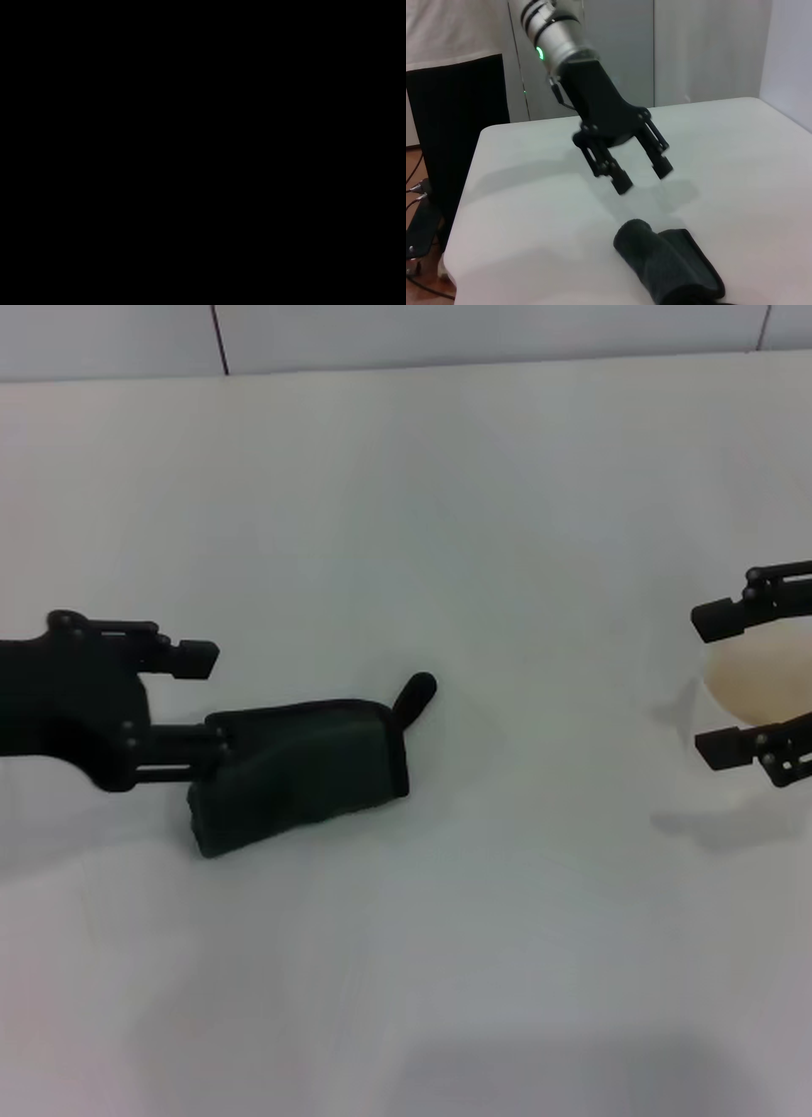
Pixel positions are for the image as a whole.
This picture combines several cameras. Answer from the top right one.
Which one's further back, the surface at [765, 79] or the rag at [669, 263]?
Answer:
the surface at [765, 79]
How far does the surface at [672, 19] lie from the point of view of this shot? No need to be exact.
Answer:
167cm
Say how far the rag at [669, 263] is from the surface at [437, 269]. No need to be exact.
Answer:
127cm
